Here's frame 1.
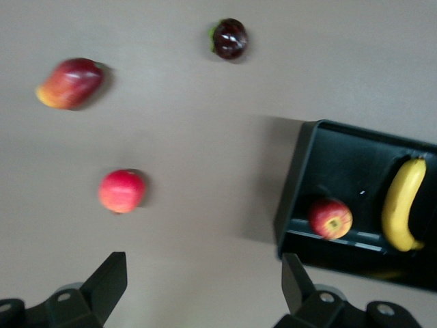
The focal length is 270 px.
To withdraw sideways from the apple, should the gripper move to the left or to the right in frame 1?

left

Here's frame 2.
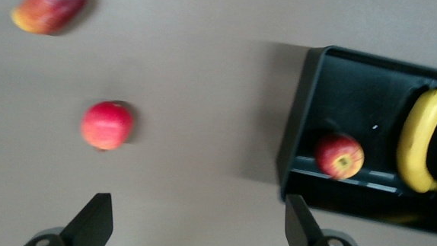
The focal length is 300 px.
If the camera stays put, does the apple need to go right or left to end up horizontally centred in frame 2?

left

